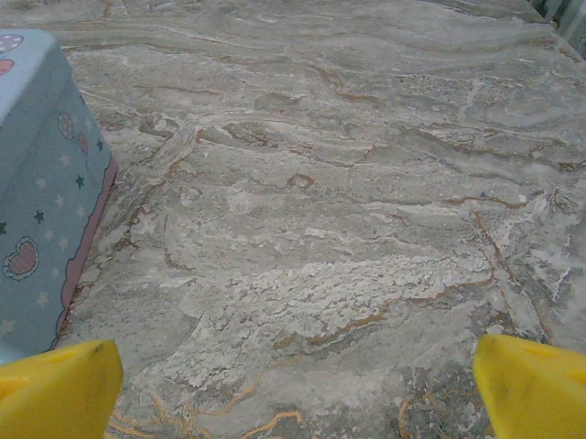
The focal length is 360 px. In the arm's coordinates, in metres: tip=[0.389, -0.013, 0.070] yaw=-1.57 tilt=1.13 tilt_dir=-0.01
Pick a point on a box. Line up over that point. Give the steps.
Box: at (44, 183)
Going straight down, the gripper lands at: (297, 404)
Gap right in the picture ~ -0.102 m
Gap up in the picture ~ 0.072 m
Picture right, in the arm's axes = (cos(yaw), sin(yaw)) = (cos(-1.57), sin(-1.57)) = (0.001, -1.000)
Picture up, in the arm's axes = (-sin(yaw), cos(yaw)) = (1.000, 0.001)
Move = gap right * picture right + gap up * picture up = -0.102 * (0.001, -1.000) + 0.072 * (1.000, 0.001) = (0.072, 0.102) m
Goal = tip + move = (0.389, -0.013) + (0.072, 0.102) = (0.461, 0.089) m
Length of the move = sqrt(0.072**2 + 0.102**2) = 0.125 m
Lined up before moving (within 0.02 m)? 0.125 >= 0.02, so no
